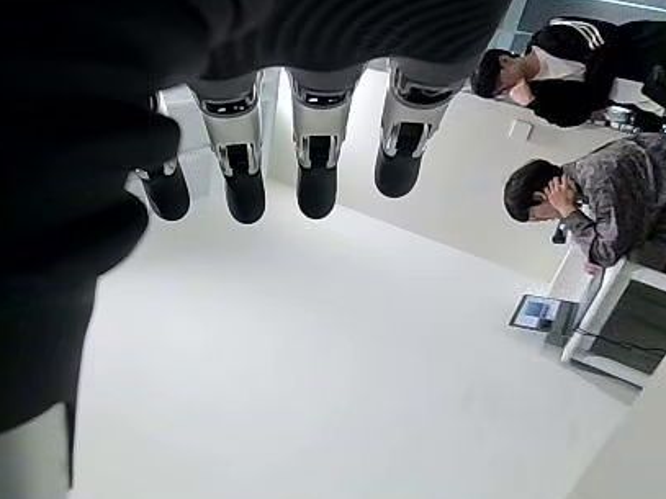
**Question:** Tell me the distance from the viewpoint to the spot at pixel (603,238).
**Answer:** Estimated at 5.9 feet.

**Question:** From the camera, how far is the spot at pixel (239,324)?
**Answer:** Estimated at 6.0 feet.

**Question:** Find the distance between the spot at pixel (177,72) and the camera.
**Answer:** Looks like 0.2 feet.

**Question:** Tell me the distance from the camera to the spot at pixel (373,473).
**Answer:** Approximately 4.4 feet.

**Question:** How far away from the viewer does the spot at pixel (133,131) sit?
**Answer:** The spot at pixel (133,131) sits about 0.2 feet away.

**Question:** is the spot at pixel (238,467) further away than 9 feet from cam
**Answer:** no

